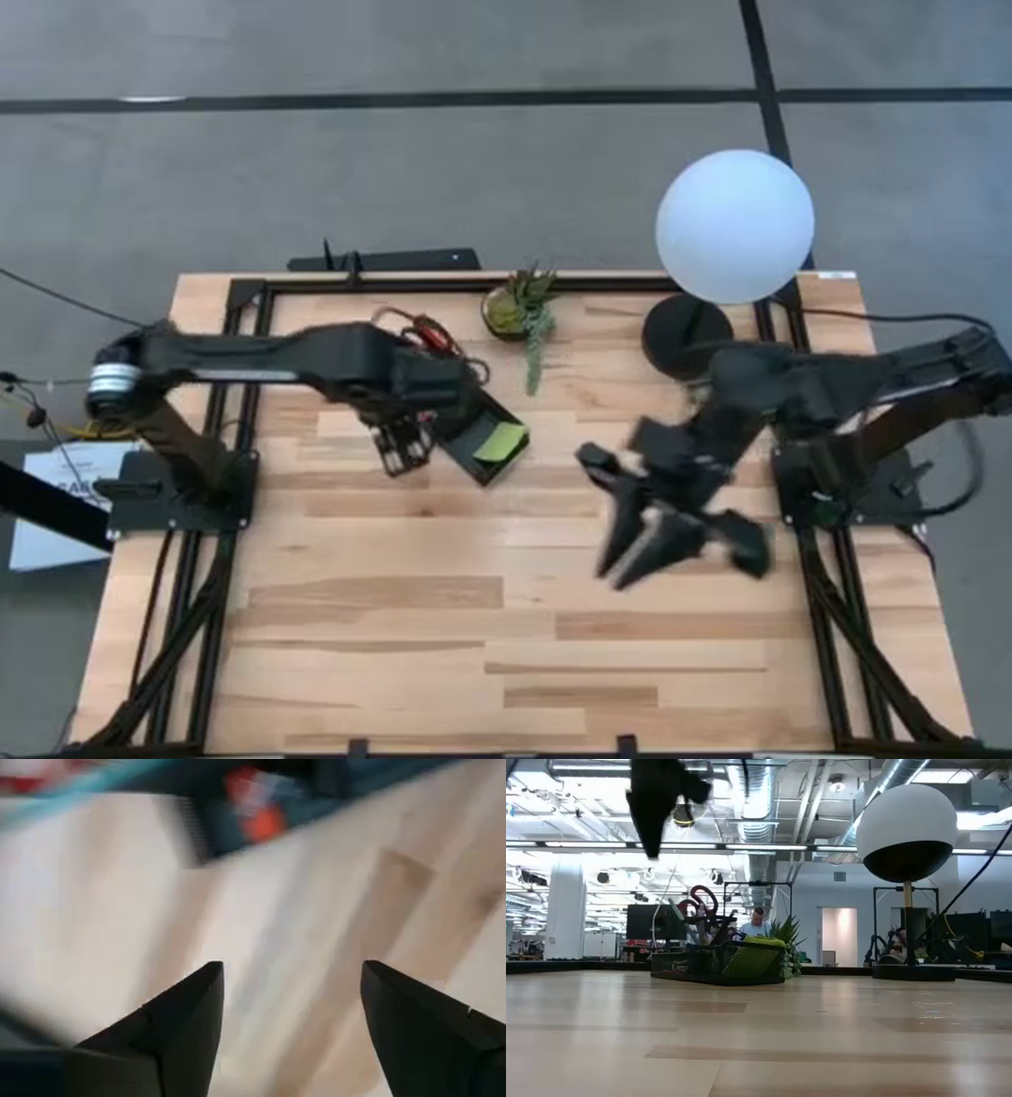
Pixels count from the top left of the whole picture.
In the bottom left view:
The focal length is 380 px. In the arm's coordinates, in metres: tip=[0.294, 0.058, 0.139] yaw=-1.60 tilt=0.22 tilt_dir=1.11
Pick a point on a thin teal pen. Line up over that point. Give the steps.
Thin teal pen: pixel (61, 800)
Where the gripper would land: (321, 885)
Error right in the image ≈ -0.196 m
Error up in the image ≈ 0.057 m
Image right, in the arm's axes = (cos(yaw), sin(yaw)) = (cos(-1.60), sin(-1.60)) = (-0.029, -1.000)
Image up, in the arm's axes = (-sin(yaw), cos(yaw)) = (1.000, -0.029)
Move = error right * image right + error up * image up = -0.196 * (-0.029, -1.000) + 0.057 * (1.000, -0.029) = (0.063, 0.194) m
Goal = tip + move = (0.294, 0.058) + (0.063, 0.194) = (0.357, 0.252) m
Length of the move = sqrt(0.063^2 + 0.194^2) = 0.204 m
Lined up before the move (within 0.02 m)? 0.204 >= 0.02, so no
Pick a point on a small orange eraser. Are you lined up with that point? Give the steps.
Small orange eraser: pixel (255, 790)
Where the gripper would land: (321, 885)
Error right in the image ≈ -0.043 m
Error up in the image ≈ 0.061 m
Image right, in the arm's axes = (cos(yaw), sin(yaw)) = (cos(-1.60), sin(-1.60)) = (-0.029, -1.000)
Image up, in the arm's axes = (-sin(yaw), cos(yaw)) = (1.000, -0.029)
Move = error right * image right + error up * image up = -0.043 * (-0.029, -1.000) + 0.061 * (1.000, -0.029) = (0.062, 0.041) m
Goal = tip + move = (0.294, 0.058) + (0.062, 0.041) = (0.356, 0.099) m
Length of the move = sqrt(0.062^2 + 0.041^2) = 0.074 m
Lined up (within 0.02 m)? 0.074 >= 0.02, so no
